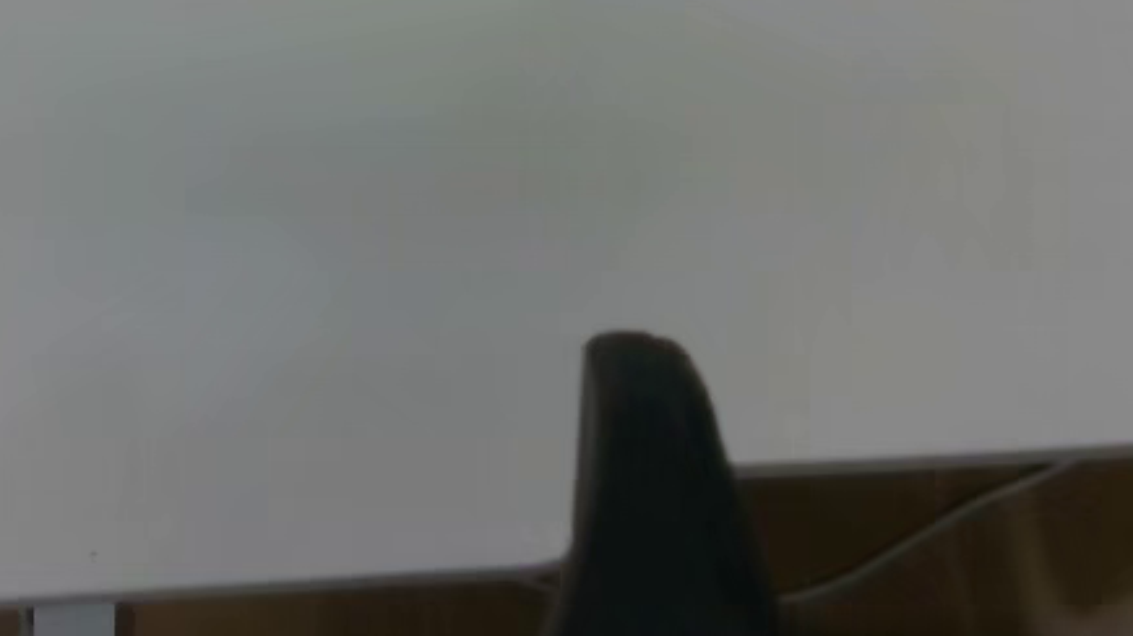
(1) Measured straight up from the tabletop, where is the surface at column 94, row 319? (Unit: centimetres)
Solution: 0.0
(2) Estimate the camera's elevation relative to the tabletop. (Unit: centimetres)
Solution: 46.6
